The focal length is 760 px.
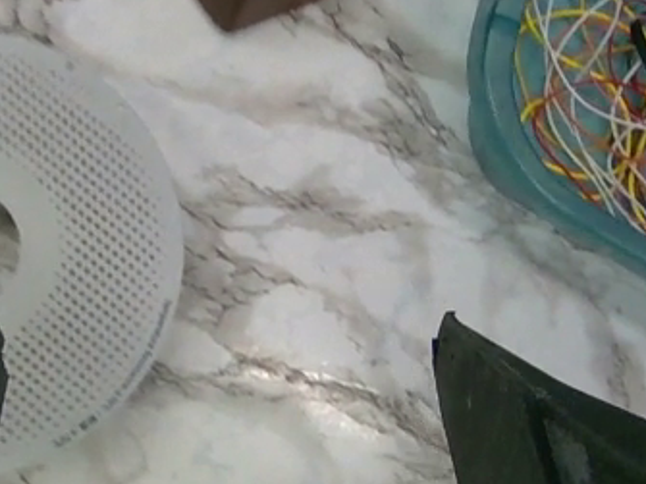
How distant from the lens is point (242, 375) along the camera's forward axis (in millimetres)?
407

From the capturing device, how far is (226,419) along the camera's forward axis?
1.320 feet

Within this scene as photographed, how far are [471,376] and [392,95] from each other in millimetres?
340

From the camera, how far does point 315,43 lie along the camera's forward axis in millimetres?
441

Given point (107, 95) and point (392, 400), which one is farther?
point (392, 400)

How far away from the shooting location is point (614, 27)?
1.555 ft

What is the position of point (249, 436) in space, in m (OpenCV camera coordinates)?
(-0.040, 0.105, 0.405)

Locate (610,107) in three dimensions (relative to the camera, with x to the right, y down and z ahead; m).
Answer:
(0.170, -0.080, 0.468)

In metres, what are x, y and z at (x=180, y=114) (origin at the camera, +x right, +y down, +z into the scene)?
(-0.079, -0.071, 0.415)

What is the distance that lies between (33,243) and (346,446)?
20.2cm

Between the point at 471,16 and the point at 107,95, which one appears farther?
the point at 471,16

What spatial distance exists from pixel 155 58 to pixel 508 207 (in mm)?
223

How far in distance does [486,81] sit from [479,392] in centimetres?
27.8

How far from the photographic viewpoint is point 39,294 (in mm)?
322

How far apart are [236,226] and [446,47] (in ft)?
0.556

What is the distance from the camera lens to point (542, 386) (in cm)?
11.0

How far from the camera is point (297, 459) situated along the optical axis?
410 mm

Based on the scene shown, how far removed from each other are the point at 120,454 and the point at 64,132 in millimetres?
169

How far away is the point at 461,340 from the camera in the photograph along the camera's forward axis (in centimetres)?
13.4

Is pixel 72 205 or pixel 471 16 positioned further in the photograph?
pixel 471 16

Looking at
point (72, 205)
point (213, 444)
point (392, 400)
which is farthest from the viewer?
point (392, 400)

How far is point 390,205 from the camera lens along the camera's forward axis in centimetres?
44.2

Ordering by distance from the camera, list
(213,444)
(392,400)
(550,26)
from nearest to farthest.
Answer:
(213,444) → (392,400) → (550,26)
